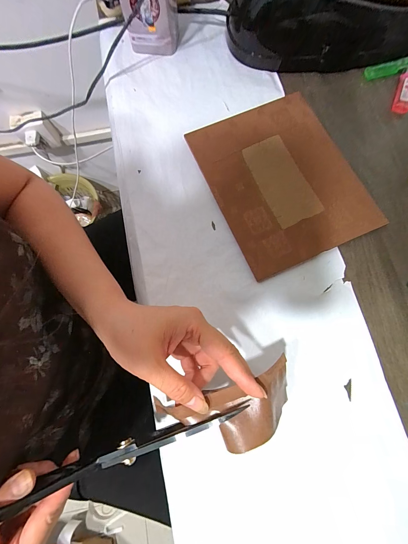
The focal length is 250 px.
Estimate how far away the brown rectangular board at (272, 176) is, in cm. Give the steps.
Edges: (250, 109), (322, 252)
Actual size ≈ 21.6 cm
Size in pixels = √((322 − 250)² + (252 − 109)²) = 160 px
Depth = focal length × actual size ÷ size in pixels = 250 × 21.6 ÷ 160 = 33.8 cm
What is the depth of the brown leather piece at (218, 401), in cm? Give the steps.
Edges: (155, 416), (286, 374)
Actual size ≈ 12.4 cm
Size in pixels = √((286 − 155)² + (416 − 374)²) = 138 px
Depth = focal length × actual size ÷ size in pixels = 250 × 12.4 ÷ 138 = 22.5 cm
